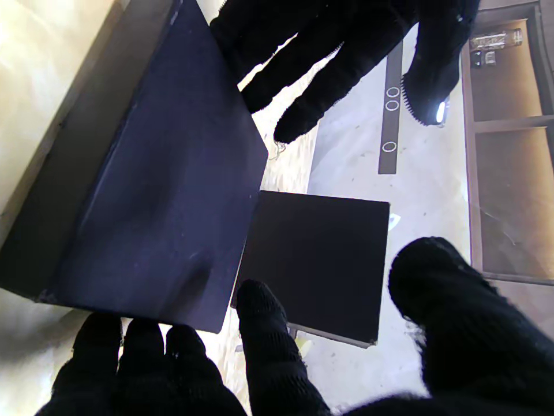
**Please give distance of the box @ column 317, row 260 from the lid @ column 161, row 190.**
256 millimetres

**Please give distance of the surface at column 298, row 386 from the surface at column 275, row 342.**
21 millimetres

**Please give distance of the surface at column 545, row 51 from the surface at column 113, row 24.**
995 millimetres

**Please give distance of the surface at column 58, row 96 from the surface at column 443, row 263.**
146 millimetres

